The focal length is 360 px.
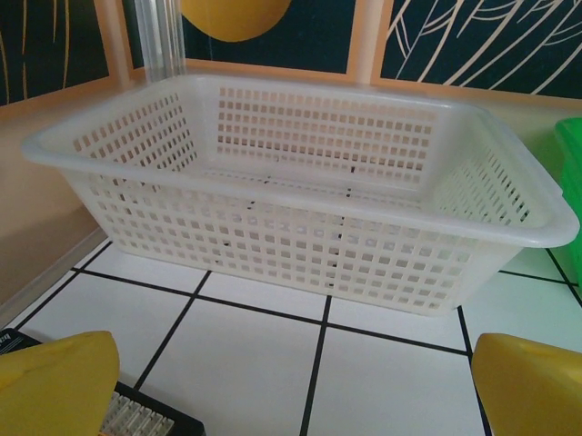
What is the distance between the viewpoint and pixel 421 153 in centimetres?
40.8

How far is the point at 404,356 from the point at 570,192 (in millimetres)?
198

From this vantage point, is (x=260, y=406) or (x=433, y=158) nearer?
(x=260, y=406)

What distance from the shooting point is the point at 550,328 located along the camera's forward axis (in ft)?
0.862

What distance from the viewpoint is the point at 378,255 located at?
0.716 ft

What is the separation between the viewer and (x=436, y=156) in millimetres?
392

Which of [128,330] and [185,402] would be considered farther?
[128,330]

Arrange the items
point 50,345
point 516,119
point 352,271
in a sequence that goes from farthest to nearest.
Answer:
point 516,119 → point 352,271 → point 50,345

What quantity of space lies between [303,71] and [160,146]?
8.16 inches

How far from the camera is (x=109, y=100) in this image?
32.0 cm

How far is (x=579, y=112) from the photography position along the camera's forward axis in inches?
16.10

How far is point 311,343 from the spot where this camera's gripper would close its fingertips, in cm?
15.6

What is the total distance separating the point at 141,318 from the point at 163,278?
4.1 cm

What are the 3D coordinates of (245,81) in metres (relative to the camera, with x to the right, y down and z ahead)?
(-0.052, -0.163, 0.420)

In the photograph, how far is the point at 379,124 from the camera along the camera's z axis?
1.334 feet

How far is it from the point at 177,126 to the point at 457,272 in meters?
0.326

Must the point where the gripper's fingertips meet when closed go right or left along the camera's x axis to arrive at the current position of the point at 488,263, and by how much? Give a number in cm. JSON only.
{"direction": "right", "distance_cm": 11.0}

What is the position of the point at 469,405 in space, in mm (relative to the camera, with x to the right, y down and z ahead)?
(106, 110, 210)

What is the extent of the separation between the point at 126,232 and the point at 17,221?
4.69 inches

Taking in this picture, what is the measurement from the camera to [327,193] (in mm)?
405

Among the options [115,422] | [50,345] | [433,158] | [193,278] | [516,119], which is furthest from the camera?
[516,119]

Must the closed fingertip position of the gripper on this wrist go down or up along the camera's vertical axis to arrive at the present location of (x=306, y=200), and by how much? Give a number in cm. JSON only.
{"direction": "up", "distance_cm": 4.5}

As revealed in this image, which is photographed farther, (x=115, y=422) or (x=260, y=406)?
(x=260, y=406)

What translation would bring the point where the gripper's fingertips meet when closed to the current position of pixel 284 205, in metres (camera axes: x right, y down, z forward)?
(-0.004, -0.042, 0.103)

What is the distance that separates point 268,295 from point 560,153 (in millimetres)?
405

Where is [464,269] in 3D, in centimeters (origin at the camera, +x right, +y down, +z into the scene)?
(10.2, 2.9, 20.9)

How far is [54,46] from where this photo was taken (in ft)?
1.074
